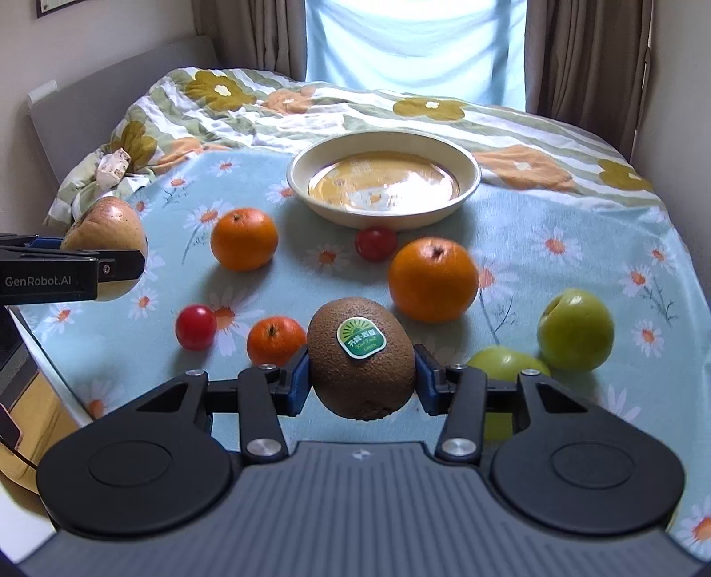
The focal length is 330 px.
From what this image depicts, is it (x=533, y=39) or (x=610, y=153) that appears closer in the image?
(x=610, y=153)

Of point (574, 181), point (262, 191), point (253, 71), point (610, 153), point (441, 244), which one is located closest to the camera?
point (441, 244)

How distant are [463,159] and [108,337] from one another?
1.313ft

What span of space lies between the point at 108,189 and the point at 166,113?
0.401 m

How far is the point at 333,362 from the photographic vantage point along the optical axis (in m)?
0.119

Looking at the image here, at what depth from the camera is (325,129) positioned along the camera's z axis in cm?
99.0

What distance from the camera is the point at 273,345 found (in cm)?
19.0

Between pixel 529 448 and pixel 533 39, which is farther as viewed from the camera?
pixel 533 39

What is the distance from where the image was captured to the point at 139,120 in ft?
3.072

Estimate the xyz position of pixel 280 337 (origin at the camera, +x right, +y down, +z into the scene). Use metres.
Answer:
(-0.047, 0.039, 0.192)

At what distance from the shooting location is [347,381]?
0.381 ft

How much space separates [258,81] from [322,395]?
1658 millimetres

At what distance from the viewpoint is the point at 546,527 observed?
3.3 centimetres

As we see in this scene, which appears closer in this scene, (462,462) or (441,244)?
(462,462)

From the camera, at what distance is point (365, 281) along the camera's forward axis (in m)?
0.261

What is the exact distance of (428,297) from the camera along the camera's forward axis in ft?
0.674

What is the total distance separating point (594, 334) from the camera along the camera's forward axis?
16.1 cm

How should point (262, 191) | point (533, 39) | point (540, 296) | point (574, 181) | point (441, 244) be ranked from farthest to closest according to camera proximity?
point (533, 39) → point (574, 181) → point (262, 191) → point (540, 296) → point (441, 244)

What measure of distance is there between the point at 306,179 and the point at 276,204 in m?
0.043

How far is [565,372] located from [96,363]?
361 mm

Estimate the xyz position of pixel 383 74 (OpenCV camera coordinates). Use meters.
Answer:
(0.124, -1.003, 1.466)

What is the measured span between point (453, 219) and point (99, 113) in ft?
4.632

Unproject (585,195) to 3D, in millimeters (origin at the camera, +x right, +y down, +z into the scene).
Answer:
(559, -189, 666)
